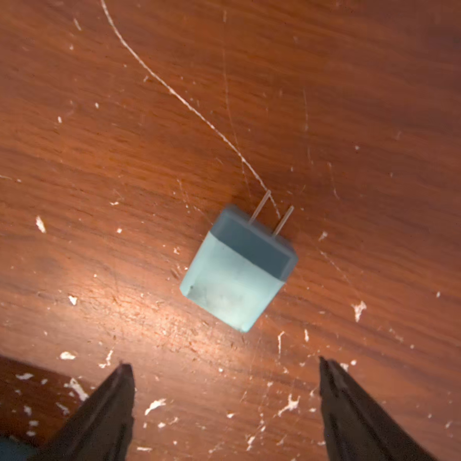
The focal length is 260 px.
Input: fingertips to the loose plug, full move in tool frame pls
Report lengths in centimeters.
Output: right: 0.9 / up: 1.9 / forward: 3.6
